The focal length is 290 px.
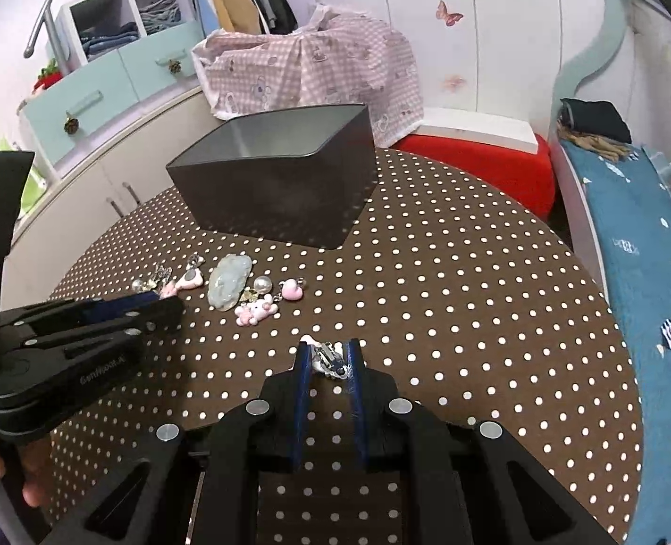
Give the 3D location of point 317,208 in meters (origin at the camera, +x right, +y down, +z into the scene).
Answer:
(-0.010, -0.038, 0.168)

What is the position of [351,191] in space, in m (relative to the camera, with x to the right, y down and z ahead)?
(0.011, -0.055, 0.191)

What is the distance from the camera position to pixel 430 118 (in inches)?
43.77

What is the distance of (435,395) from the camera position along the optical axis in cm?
11.8

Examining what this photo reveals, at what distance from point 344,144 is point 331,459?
0.17 m

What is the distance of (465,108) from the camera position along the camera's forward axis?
1.17 m

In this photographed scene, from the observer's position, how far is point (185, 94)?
78.1 cm

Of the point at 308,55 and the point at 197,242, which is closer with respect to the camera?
the point at 197,242

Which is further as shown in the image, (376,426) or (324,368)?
(324,368)

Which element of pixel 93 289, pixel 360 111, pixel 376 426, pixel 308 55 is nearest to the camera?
pixel 376 426

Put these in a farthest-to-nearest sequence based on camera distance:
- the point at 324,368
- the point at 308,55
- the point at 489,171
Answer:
the point at 489,171
the point at 308,55
the point at 324,368

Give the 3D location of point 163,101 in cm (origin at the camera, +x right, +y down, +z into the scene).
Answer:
(-61.6, -63.4, 79.2)

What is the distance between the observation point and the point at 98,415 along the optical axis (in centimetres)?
13.2

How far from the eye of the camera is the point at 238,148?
23.9 centimetres

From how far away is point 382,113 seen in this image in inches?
38.82

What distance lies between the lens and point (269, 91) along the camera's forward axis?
727mm

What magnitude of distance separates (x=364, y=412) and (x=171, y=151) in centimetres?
102.2

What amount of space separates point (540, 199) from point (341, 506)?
130.0cm

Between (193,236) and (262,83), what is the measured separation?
0.74 metres

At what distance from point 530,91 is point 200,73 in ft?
4.55

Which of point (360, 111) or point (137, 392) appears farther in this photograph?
point (360, 111)

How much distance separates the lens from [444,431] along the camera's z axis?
0.203 ft

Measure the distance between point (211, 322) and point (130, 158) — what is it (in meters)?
0.84
